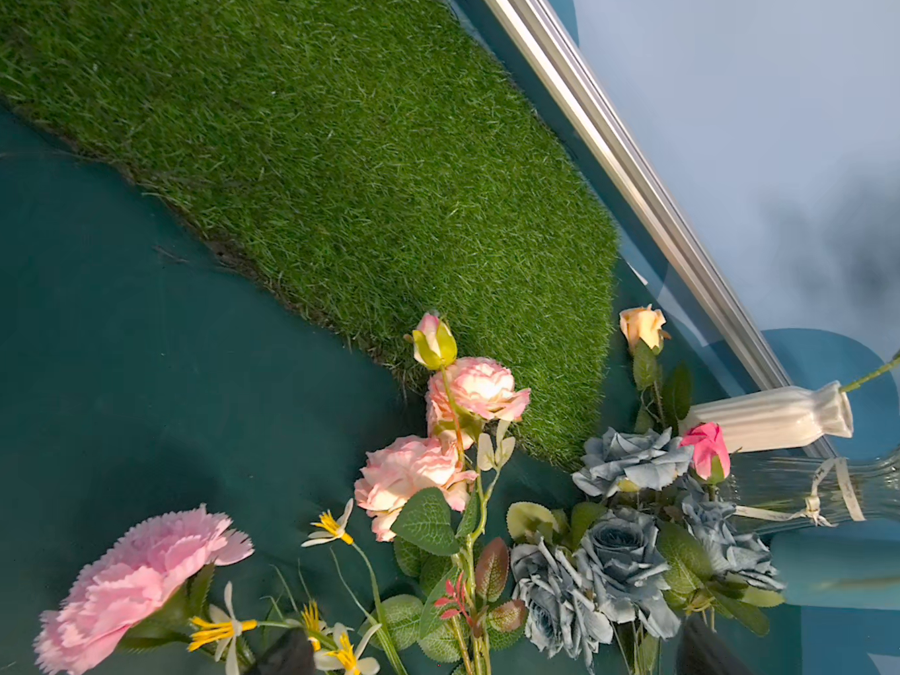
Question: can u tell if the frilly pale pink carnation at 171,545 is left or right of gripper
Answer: Left!

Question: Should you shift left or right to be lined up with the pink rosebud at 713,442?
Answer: Right!

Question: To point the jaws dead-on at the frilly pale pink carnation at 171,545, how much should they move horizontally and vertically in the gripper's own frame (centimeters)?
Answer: You'd move 13.4 cm to the left and 5.2 cm down.

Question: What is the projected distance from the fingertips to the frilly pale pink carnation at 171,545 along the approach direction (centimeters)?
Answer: It's 7.2 cm.

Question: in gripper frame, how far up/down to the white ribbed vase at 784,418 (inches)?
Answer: The gripper's vertical error to the white ribbed vase at 784,418, expressed in its own frame, is 5.5 in down.

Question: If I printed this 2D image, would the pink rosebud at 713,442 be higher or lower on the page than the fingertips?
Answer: The pink rosebud at 713,442 is higher in the 2D image.

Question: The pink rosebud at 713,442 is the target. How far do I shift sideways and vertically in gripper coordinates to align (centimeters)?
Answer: The in-plane displacement from the gripper axis to the pink rosebud at 713,442 amounts to 20.6 cm to the right and 15.4 cm down.

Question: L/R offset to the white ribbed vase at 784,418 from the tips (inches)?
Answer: Approximately 11.0 in to the right.

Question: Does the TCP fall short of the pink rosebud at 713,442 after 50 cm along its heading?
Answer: No

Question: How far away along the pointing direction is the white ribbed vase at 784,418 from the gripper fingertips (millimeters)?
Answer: Something like 303 mm.

